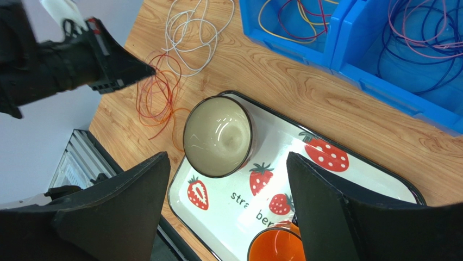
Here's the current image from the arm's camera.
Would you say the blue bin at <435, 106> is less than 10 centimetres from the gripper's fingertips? No
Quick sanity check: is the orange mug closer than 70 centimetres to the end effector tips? Yes
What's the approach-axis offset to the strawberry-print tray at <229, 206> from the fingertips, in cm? 7.6
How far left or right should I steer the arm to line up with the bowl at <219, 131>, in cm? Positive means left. 1.7
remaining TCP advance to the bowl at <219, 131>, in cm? 18.2
